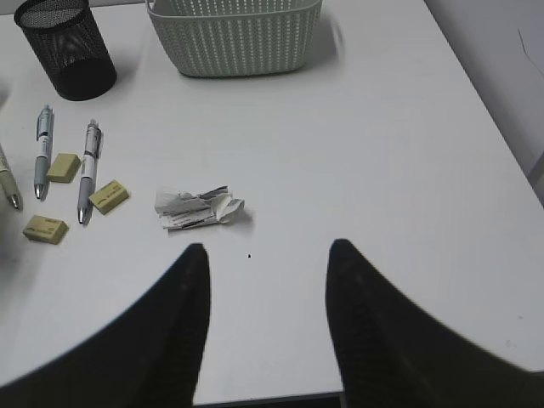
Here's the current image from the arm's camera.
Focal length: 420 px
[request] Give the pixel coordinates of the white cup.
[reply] I don't see a white cup.
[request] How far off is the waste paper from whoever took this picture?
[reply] Roughly 387mm.
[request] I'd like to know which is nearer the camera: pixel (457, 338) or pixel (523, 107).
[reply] Pixel (457, 338).
